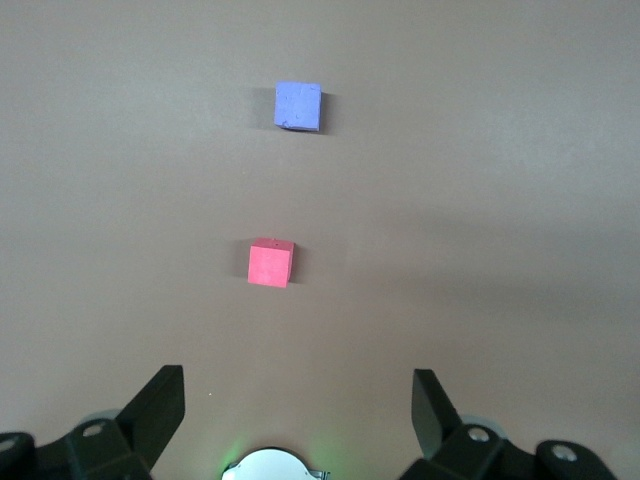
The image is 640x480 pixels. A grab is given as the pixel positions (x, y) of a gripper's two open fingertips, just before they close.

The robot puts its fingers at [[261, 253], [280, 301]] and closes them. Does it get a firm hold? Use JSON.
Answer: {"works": false, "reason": "finger_hits_object"}

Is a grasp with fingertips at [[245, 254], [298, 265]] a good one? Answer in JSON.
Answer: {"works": true}

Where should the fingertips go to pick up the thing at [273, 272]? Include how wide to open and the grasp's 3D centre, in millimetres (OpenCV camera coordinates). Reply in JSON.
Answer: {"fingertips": [[246, 258], [297, 264]], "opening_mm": 81, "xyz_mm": [-81, 27, 611]}

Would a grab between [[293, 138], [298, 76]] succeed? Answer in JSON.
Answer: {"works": true}

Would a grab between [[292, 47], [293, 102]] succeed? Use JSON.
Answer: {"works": false, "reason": "finger_hits_object"}

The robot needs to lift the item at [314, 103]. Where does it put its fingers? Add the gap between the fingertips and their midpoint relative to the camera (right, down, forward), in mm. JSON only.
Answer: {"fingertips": [[271, 105], [327, 111]], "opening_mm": 81, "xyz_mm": [-34, -198, 563]}

